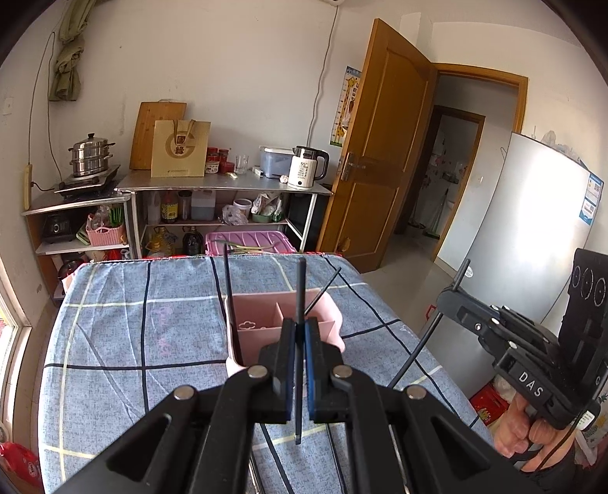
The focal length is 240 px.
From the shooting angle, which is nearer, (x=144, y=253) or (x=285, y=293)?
(x=285, y=293)

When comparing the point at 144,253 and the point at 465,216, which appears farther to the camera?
the point at 465,216

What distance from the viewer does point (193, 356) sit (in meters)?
0.33

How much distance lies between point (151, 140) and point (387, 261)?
2.40 metres

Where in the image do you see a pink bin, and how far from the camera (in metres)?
(247,242), 1.463 metres

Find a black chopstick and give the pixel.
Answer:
(301,291)

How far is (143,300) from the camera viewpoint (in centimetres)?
39.8

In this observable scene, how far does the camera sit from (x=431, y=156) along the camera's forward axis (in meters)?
3.02

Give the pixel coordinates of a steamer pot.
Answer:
[88, 156]

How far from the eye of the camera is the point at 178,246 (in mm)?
1506

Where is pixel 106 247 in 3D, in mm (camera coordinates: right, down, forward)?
(-1021, -20, 920)

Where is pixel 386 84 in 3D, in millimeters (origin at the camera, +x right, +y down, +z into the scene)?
(519, -1036, 1186)

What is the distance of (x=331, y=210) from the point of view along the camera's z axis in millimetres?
1498

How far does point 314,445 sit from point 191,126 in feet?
4.43

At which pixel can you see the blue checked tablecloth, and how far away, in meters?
(127,334), 0.316 meters

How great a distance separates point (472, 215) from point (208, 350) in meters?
2.95

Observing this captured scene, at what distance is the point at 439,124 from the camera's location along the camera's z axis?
2631 millimetres

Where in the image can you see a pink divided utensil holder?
(263,326)

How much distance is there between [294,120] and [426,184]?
102.92 inches

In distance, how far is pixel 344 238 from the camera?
1.72 m

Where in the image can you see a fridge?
[534, 237]

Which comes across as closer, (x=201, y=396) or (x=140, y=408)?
(x=201, y=396)

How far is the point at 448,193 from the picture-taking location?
11.381 feet
